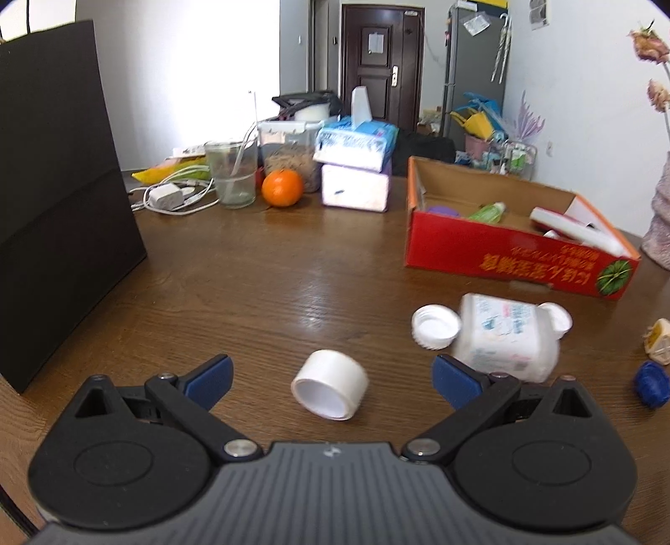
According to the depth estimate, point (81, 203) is twenty-five centimetres from the camera.
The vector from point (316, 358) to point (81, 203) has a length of twenty-nine centimetres.
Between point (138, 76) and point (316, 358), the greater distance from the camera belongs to point (138, 76).
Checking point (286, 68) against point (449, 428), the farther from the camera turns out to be point (286, 68).
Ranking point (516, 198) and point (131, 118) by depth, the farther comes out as point (131, 118).
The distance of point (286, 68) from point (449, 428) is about three hundred one centimetres.
